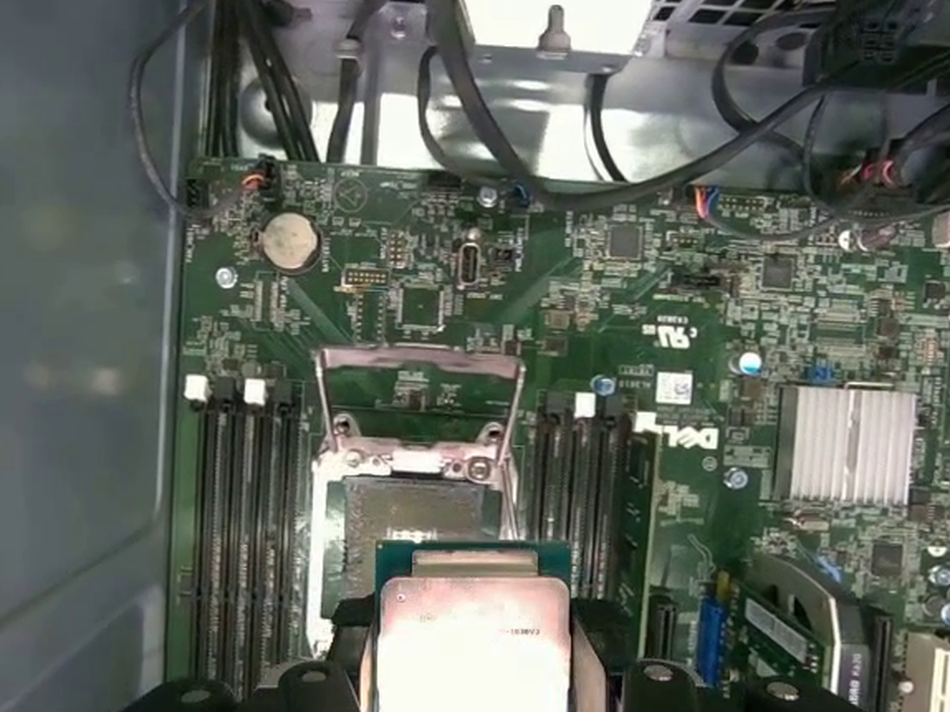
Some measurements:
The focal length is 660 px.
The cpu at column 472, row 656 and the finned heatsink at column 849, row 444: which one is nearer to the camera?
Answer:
The cpu.
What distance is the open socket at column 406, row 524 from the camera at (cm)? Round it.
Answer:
24 cm.
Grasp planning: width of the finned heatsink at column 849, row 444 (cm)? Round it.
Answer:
5 cm.
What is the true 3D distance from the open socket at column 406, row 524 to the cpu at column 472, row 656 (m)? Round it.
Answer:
0.10 m.
